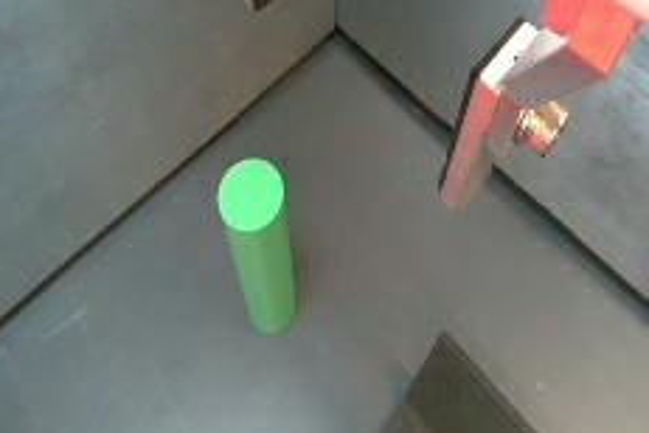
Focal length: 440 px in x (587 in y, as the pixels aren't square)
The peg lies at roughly 216 mm from the camera.
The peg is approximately 30 mm in width.
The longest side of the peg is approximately 101 mm.
